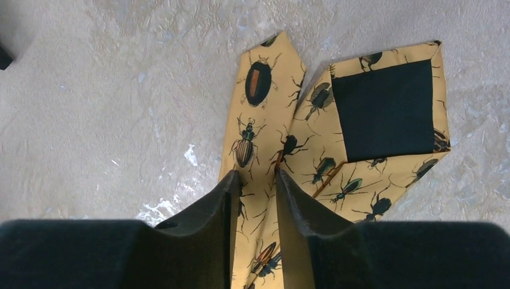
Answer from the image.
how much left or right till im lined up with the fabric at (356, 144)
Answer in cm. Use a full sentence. To line the gripper up with the fabric at (356, 144), it needs to move 5.2 cm to the right.
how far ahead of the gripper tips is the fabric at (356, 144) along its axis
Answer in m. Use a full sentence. Ignoring sideways offset, the fabric at (356, 144) is ahead of the fingertips along the approach axis by 0.006 m.
